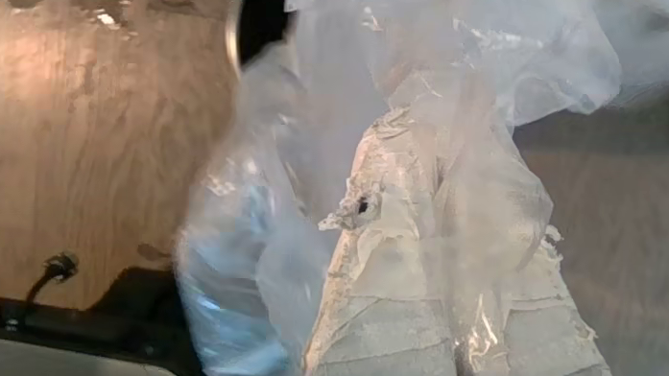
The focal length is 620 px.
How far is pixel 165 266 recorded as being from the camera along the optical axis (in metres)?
0.820

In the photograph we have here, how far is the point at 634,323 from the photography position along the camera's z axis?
2.386 ft

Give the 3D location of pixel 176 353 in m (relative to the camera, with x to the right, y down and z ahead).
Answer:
(-0.143, 0.150, 0.578)

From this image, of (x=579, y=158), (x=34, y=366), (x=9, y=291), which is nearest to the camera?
(x=34, y=366)

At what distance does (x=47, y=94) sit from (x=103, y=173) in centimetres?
12.2

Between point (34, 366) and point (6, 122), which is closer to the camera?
point (34, 366)

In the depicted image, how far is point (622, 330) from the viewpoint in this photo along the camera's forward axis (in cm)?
73.1

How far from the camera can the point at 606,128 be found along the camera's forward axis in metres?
0.694

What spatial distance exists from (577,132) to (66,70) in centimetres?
63.2

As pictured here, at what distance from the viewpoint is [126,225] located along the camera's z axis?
32.21 inches

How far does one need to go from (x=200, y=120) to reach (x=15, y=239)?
30.6 cm

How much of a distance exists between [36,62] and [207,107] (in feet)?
0.754

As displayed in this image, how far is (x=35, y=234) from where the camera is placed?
84.3 cm

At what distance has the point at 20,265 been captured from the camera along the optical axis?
0.856 meters

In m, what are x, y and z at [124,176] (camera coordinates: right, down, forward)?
(-0.266, -0.015, 0.807)

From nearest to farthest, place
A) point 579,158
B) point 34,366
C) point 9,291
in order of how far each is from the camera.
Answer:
point 34,366 < point 579,158 < point 9,291

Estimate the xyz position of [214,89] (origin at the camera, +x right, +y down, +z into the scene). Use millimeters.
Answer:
(-146, -121, 767)

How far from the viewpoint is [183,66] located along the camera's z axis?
2.525 feet

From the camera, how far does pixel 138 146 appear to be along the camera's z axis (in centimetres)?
79.7

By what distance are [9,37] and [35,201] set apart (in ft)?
0.695

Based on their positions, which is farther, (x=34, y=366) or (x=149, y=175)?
(x=149, y=175)

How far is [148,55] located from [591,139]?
54.4 centimetres
